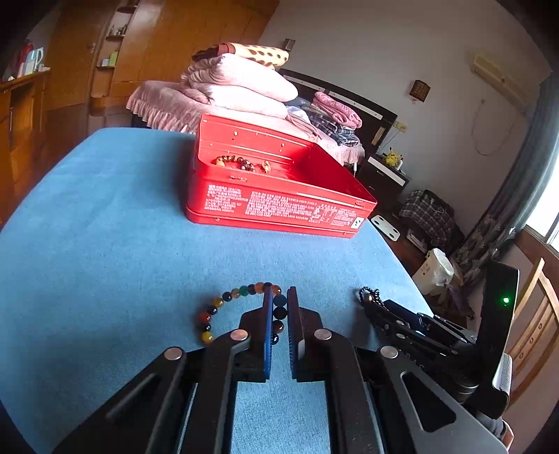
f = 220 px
relative depth pixel (x=315, y=101) wrt pixel (x=303, y=262): 142.7 cm
shallower of the blue cloth located at (x=105, y=244) and the bright red tin located at (x=279, y=196): the blue cloth
camera-to-pixel (x=108, y=168) distance: 21.8 cm
foreground pick, pixel (x=254, y=212) vs pixel (x=215, y=308): pixel (x=215, y=308)
